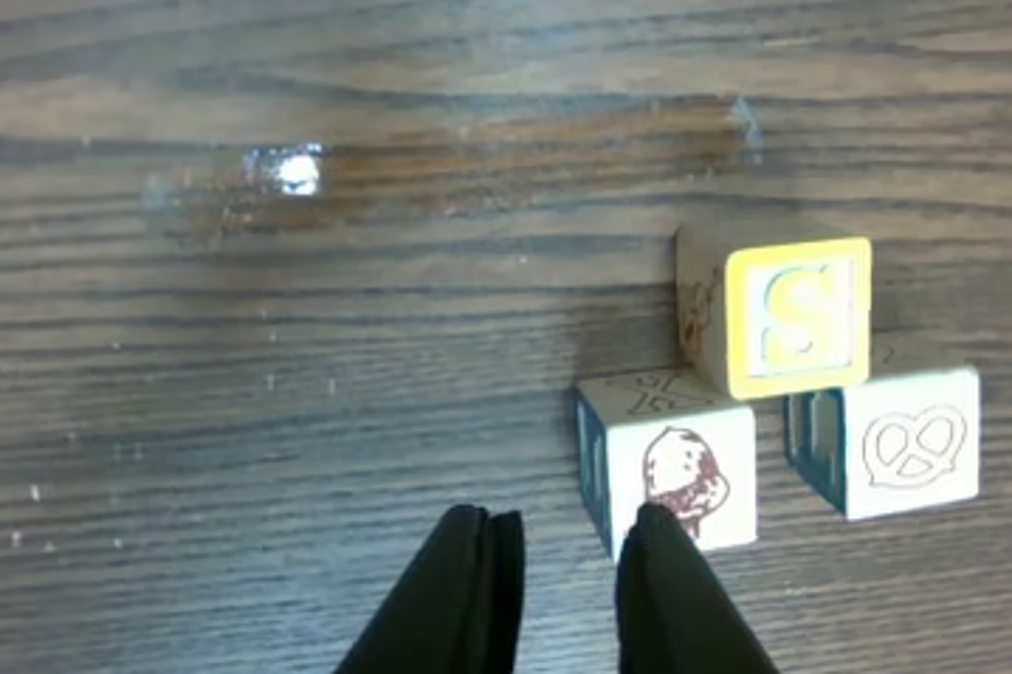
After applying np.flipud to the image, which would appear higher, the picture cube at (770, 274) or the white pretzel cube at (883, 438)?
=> the white pretzel cube
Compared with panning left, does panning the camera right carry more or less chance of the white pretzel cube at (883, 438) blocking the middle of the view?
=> more
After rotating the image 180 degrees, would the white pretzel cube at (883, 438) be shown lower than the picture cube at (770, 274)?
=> no
